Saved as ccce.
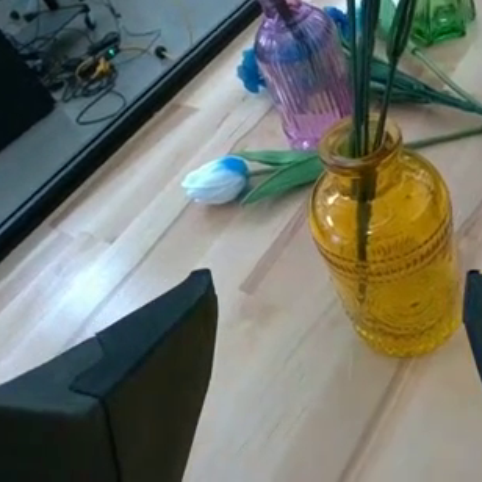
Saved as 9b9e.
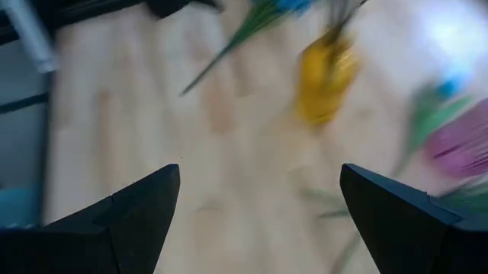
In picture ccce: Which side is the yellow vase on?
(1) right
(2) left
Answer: (1) right
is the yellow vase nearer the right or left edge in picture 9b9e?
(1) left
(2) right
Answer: (2) right
